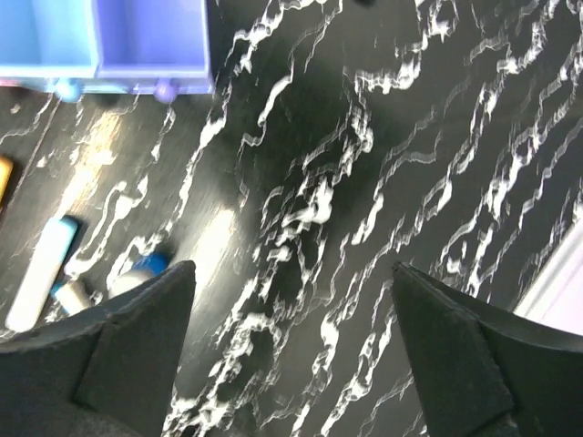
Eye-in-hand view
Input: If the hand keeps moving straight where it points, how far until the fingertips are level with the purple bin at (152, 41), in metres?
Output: About 0.236 meters
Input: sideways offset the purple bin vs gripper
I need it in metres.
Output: Left: 0.121 meters
